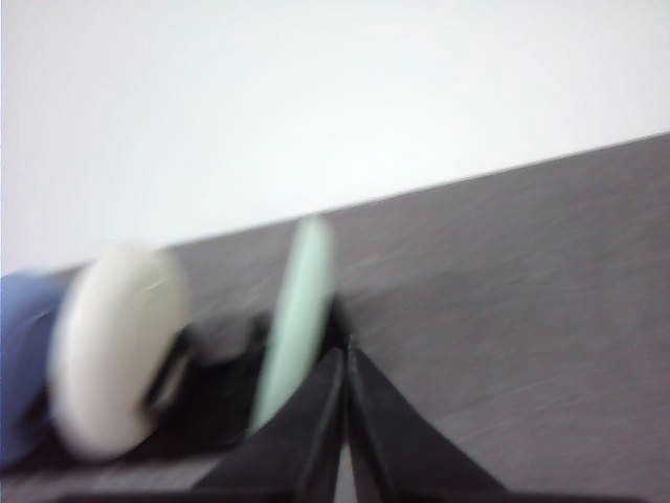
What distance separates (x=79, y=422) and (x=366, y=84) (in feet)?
1.900

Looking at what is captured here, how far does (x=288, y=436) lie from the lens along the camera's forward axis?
3.21 inches

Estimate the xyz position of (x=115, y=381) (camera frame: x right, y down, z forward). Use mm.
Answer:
(-188, 108, 392)

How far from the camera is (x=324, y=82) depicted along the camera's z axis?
0.730m

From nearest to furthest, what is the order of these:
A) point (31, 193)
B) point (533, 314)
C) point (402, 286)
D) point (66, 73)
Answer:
point (533, 314) → point (402, 286) → point (66, 73) → point (31, 193)

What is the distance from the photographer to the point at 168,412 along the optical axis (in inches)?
18.24

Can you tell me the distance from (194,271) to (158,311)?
1.082ft

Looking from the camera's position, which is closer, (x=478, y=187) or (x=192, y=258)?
(x=478, y=187)

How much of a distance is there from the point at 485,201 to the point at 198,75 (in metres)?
0.478

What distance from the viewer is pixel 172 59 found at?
72.9cm

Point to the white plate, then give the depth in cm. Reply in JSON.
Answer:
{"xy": [113, 345], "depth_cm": 38.9}

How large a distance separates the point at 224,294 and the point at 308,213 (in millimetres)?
232

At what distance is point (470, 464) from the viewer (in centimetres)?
7.4

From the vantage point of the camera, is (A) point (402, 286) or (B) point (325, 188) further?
(B) point (325, 188)

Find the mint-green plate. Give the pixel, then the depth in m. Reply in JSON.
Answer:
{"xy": [297, 315], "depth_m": 0.330}

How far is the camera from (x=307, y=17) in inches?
27.13

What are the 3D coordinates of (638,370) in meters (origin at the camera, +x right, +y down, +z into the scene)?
(0.237, 0.097, 0.384)

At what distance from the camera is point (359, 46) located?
0.703 metres

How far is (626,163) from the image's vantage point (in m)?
0.664
